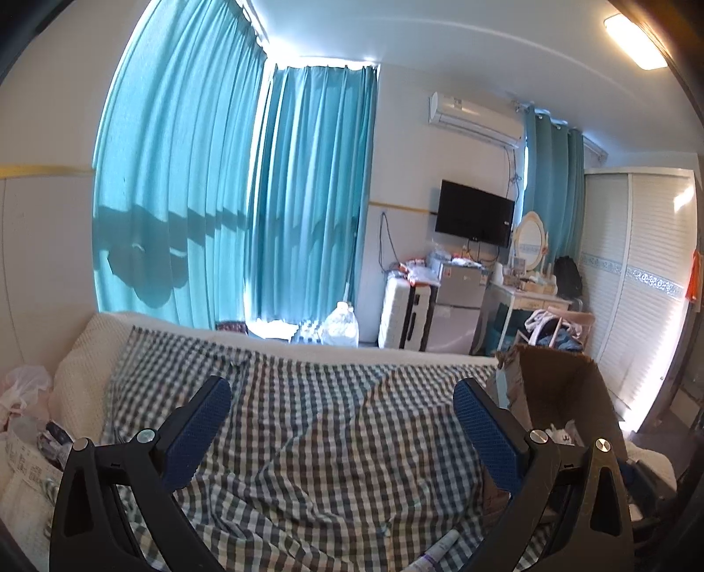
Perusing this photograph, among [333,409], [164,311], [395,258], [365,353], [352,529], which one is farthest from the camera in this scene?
[395,258]

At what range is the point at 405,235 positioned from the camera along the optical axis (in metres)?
2.054

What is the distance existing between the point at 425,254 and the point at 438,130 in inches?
41.83

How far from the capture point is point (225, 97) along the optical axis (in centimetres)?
113.9

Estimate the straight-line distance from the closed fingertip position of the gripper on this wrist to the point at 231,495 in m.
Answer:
0.278

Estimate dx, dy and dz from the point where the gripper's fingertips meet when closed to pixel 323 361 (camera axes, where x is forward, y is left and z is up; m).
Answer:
(0.429, 0.036, -0.090)

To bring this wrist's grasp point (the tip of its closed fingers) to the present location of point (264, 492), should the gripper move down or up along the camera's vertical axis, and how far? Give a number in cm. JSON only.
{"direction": "down", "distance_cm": 22.9}

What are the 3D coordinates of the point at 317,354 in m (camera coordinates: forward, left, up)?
(0.590, 0.052, -0.116)

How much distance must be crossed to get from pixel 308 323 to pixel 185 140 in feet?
4.960

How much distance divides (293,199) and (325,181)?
0.966 feet

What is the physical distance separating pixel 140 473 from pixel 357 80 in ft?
8.342

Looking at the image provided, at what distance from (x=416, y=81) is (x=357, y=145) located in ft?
2.776

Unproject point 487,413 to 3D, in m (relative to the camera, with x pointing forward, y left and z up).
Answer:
(0.078, -0.050, -0.038)

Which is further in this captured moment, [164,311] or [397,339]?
[397,339]

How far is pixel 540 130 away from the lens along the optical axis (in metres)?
1.637

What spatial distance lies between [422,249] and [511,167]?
1.174 metres

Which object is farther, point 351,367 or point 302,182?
point 302,182

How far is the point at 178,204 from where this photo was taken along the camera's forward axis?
977mm

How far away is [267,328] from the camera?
2199 millimetres

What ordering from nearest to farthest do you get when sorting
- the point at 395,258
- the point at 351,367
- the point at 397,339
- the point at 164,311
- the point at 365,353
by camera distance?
1. the point at 351,367
2. the point at 365,353
3. the point at 164,311
4. the point at 397,339
5. the point at 395,258

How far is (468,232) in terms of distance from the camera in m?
1.971

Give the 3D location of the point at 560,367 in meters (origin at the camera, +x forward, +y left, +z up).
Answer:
(0.367, -0.403, -0.120)

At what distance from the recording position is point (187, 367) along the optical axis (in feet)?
1.428

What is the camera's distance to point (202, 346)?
1.653 feet

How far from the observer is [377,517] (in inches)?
11.05

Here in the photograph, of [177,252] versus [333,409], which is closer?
[333,409]

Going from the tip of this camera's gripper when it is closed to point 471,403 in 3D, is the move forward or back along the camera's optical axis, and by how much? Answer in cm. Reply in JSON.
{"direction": "back", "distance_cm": 4.2}
